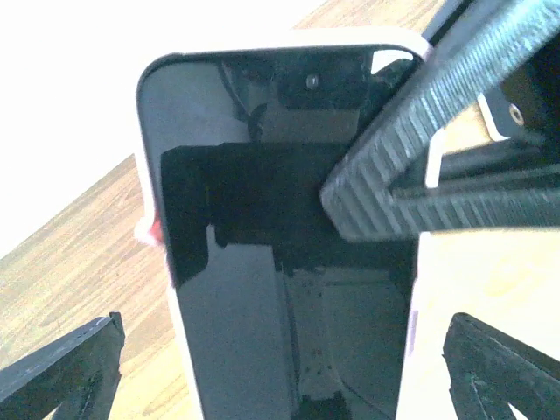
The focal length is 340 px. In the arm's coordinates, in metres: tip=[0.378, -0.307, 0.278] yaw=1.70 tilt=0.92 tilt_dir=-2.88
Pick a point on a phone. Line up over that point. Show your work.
Phone: pixel (244, 341)
Going straight down, the gripper lands at: (284, 338)
Gap right in the image ≈ -0.012 m
Gap up in the image ≈ 0.000 m
Image right, in the arm's axes = (cos(yaw), sin(yaw)) = (cos(1.70), sin(1.70)) = (-0.129, 0.992)
Image up, in the arm's axes = (-sin(yaw), cos(yaw)) = (-0.992, -0.129)
Move = gap right · image right + gap up · image up = -0.012 · (-0.129, 0.992) + 0.000 · (-0.992, -0.129) = (0.002, -0.012) m
Target = tip + move = (0.378, -0.307) + (0.002, -0.012) = (0.380, -0.319) m
Distance to move = √(0.002² + (-0.012)²) = 0.012 m
Lined up before the move (within 0.02 m)? 0.012 < 0.02, so yes
